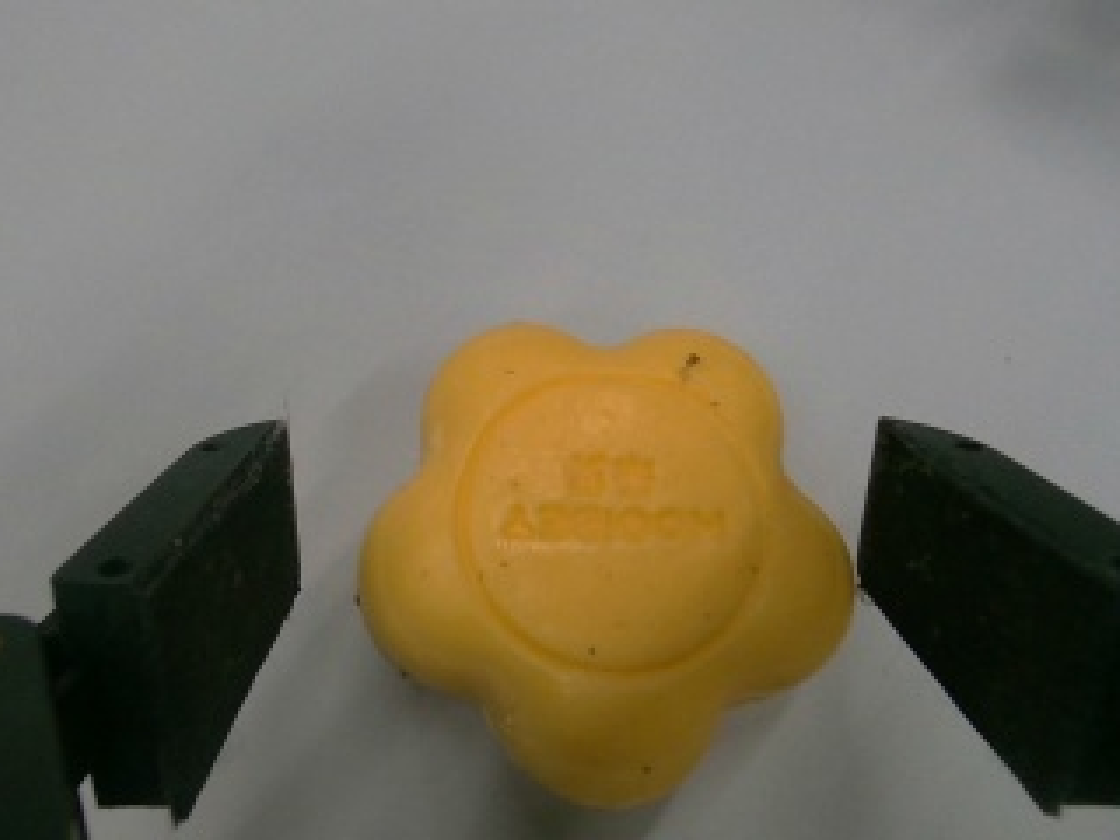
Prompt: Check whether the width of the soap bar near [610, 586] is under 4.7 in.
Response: yes

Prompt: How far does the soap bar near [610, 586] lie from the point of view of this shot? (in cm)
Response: 9.1 cm

